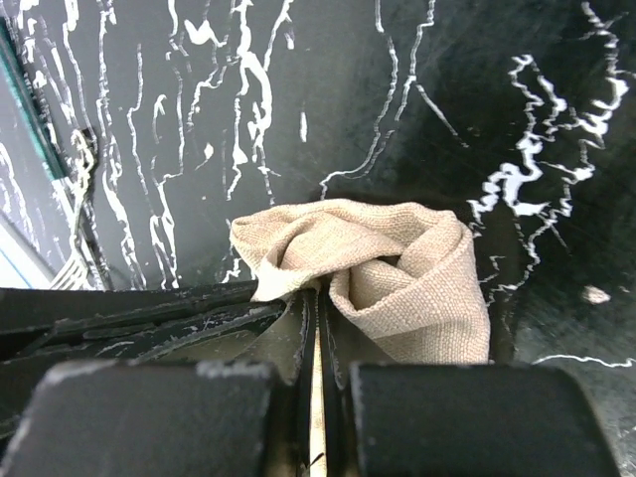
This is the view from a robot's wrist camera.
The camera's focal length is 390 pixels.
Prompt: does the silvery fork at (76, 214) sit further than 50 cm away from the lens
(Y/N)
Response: N

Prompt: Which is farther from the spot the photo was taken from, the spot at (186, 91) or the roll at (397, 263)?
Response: The spot at (186, 91)

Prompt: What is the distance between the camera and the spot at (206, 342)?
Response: ~10.7 cm

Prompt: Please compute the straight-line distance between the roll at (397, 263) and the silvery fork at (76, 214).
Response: ~28.5 cm

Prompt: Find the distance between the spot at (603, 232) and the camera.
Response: ~9.3 cm

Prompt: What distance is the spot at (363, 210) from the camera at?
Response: ~12.8 cm

